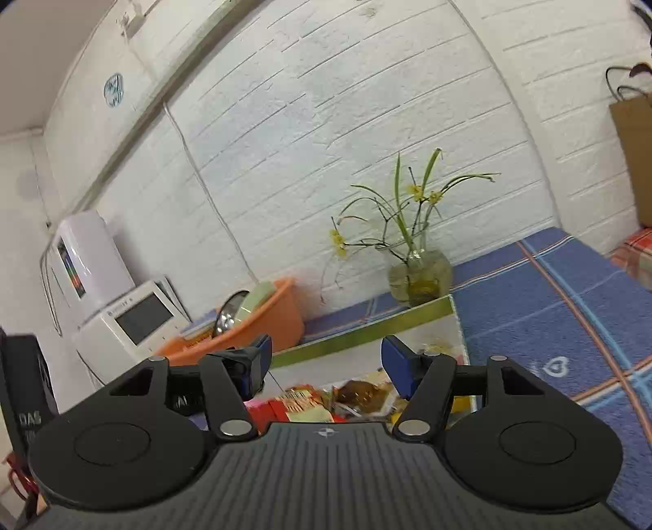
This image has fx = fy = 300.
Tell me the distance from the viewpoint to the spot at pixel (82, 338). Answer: In camera coordinates, the spot at pixel (82, 338) has a depth of 0.714 m.
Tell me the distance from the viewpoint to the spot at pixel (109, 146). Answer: In camera coordinates, the spot at pixel (109, 146) has a depth of 0.693 m.
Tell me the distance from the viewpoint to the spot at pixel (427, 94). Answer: In camera coordinates, the spot at pixel (427, 94) has a depth of 0.466 m.
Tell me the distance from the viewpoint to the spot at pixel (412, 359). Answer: In camera coordinates, the spot at pixel (412, 359) has a depth of 0.099 m.
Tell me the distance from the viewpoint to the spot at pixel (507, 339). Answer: In camera coordinates, the spot at pixel (507, 339) has a depth of 0.294 m.
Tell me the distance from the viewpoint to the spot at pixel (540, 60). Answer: In camera coordinates, the spot at pixel (540, 60) has a depth of 0.361 m.
